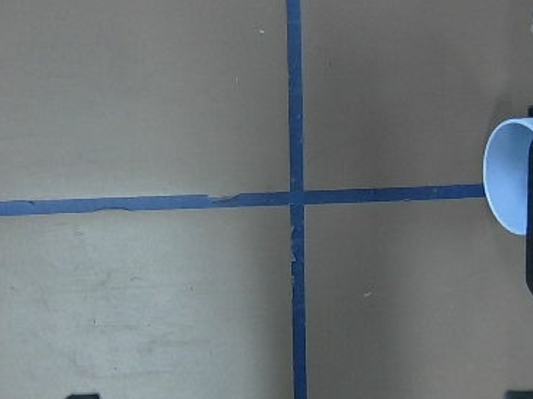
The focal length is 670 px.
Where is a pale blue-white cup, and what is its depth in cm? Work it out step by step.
Location: (505, 164)
Edge pixels: (496, 217), (529, 119)
Span in pixels = sqrt((529 - 496)**2 + (217 - 119)**2) = 103 px
True span ~ 7.2 cm
Depth = focal length * true span / span in pixels = 670 * 7.2 / 103 = 46.8 cm
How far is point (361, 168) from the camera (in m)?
0.47
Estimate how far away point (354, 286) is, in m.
0.49
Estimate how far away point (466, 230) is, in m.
0.48
